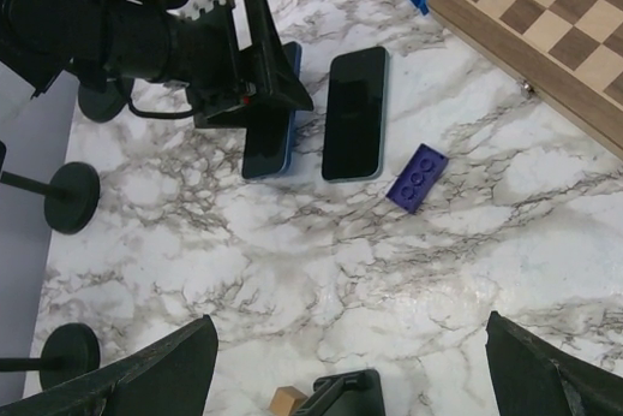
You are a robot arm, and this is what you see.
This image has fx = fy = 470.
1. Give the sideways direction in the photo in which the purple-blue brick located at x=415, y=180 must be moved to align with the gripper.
left
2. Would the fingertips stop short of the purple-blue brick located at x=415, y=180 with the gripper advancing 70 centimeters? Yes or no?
No
